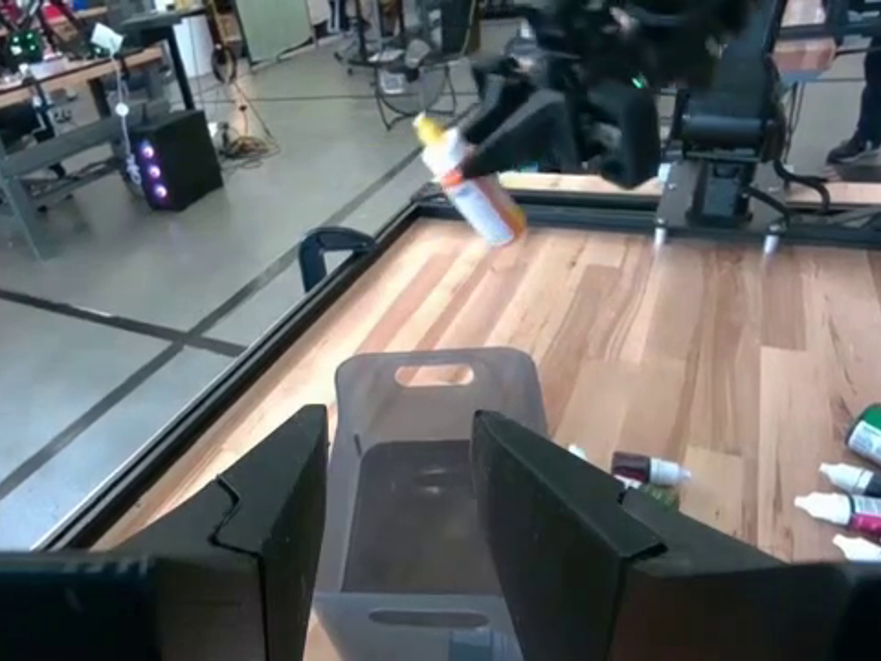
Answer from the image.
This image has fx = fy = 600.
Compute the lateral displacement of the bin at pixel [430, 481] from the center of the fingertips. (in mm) From here, 43 mm to the right.
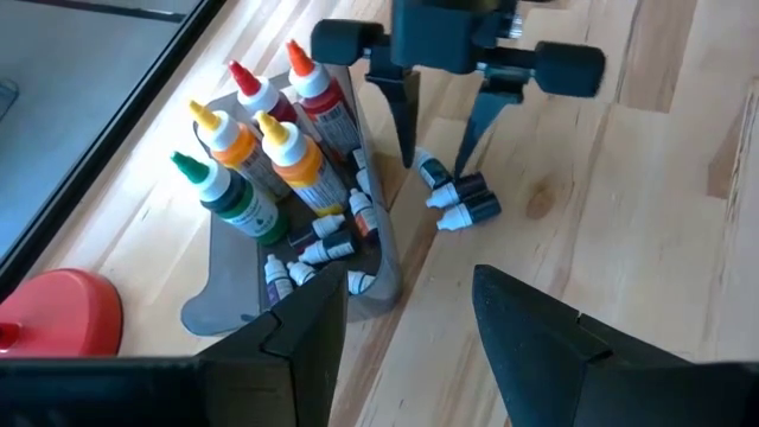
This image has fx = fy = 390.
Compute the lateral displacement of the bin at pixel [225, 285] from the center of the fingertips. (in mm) From here, 147 mm to the left.
